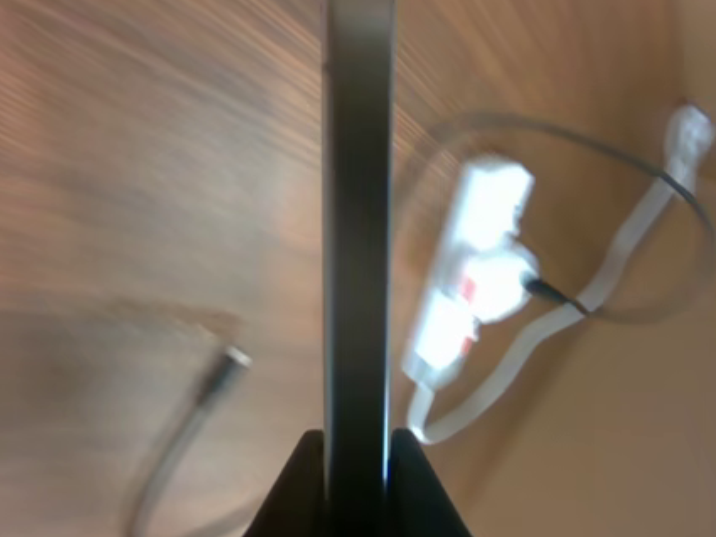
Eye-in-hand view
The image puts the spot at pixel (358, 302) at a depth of 2.5 inches.
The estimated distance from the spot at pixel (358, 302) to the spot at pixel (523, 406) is 34.2 inches.
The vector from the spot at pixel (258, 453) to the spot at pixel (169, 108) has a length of 10.2 inches.
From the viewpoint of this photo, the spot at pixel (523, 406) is 34.0 inches away.
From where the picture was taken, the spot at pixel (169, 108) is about 8.4 inches away.
